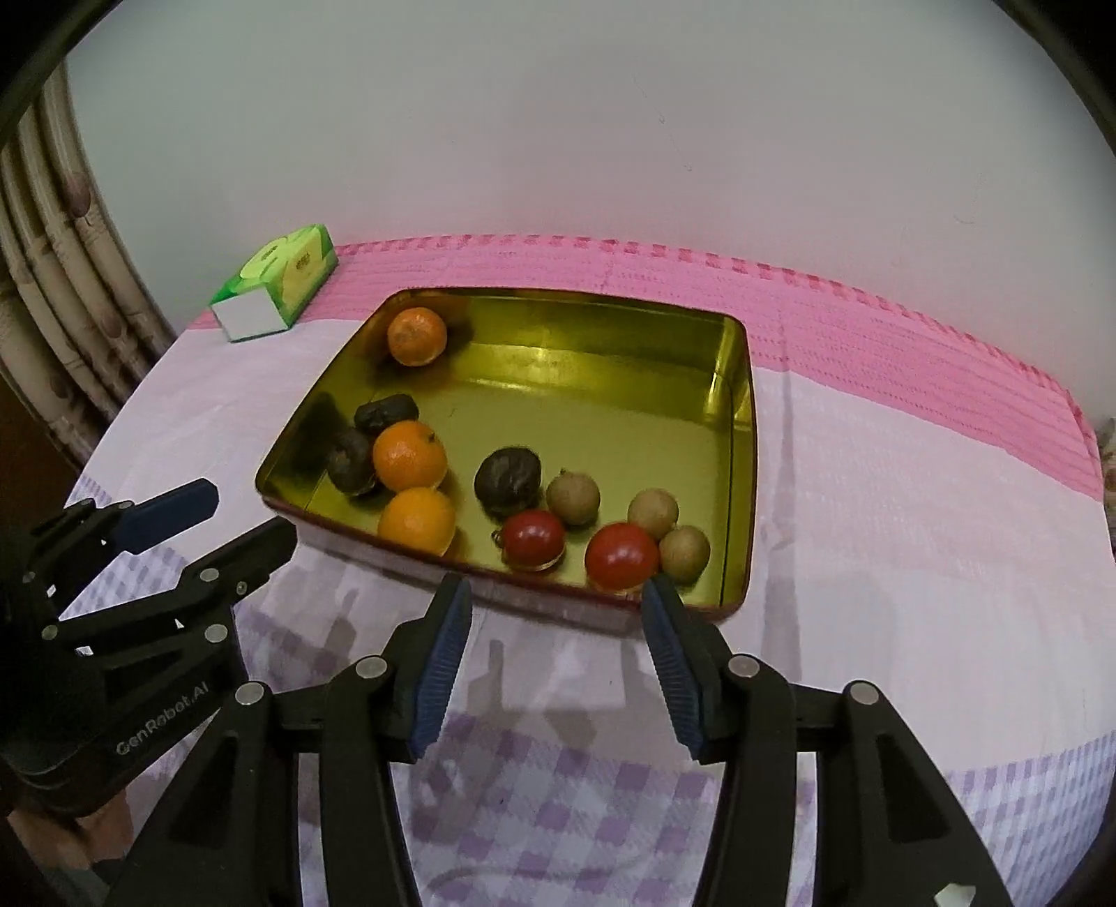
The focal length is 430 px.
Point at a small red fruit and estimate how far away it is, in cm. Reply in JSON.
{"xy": [621, 555], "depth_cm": 17.7}
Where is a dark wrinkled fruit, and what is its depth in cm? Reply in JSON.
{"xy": [509, 476], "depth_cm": 20.5}
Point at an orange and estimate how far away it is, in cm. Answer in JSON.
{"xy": [409, 455], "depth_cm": 20.5}
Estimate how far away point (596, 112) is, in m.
0.279
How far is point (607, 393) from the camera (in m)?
0.264
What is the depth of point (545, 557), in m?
0.187
